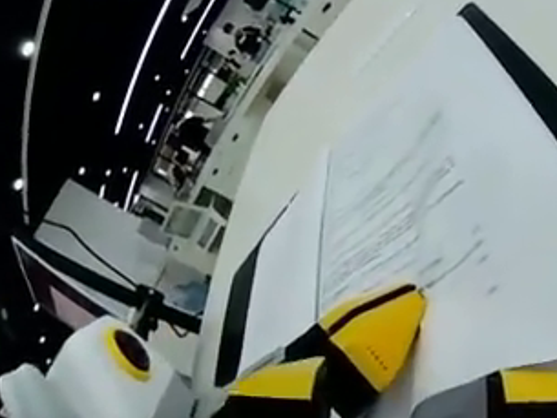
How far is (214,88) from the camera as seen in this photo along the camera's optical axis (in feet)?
19.23

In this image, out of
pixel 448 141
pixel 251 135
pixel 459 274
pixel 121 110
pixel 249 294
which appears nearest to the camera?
pixel 459 274

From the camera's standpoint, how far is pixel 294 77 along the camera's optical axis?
40.92 inches

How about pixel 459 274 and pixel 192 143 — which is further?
pixel 192 143

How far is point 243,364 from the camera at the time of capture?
0.38 m

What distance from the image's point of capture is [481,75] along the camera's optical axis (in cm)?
19.5

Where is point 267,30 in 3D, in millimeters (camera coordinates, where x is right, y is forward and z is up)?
(-299, 5351, 2622)

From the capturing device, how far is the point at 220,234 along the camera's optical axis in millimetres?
3458

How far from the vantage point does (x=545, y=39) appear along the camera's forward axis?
16.4 cm

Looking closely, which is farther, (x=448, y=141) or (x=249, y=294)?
(x=249, y=294)

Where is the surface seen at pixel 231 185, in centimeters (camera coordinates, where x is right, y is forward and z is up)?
(-37.7, 302.0, 18.1)

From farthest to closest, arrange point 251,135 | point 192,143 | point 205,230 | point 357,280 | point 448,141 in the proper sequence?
1. point 192,143
2. point 205,230
3. point 251,135
4. point 357,280
5. point 448,141

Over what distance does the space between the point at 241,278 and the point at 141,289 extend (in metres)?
0.30

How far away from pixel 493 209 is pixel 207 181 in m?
3.08

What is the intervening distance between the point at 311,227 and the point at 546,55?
9.24 inches

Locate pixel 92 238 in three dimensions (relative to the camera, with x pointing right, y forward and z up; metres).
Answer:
(-2.427, 4.531, -0.364)

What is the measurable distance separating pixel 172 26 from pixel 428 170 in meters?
6.43

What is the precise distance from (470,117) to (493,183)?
0.06 meters

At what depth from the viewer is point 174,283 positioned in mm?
4358

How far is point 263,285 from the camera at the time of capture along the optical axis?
0.42 metres

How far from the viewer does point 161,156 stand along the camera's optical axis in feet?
19.87

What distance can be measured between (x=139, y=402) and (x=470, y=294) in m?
0.14
